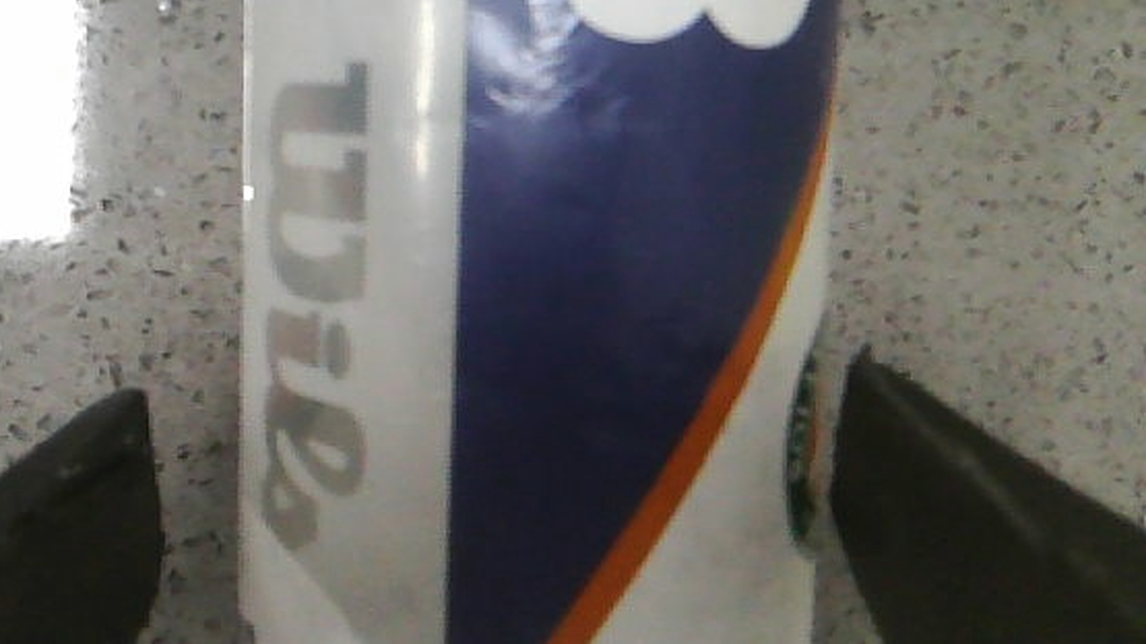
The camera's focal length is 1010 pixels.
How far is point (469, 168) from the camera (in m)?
0.092
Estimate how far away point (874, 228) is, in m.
0.183
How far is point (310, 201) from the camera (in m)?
0.099
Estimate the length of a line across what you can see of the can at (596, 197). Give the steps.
Physical span ≈ 6.1 cm
Endpoints: (243, 195), (829, 199)
Apparent span = √((829 - 243)² + (199 - 195)²) = 586 px
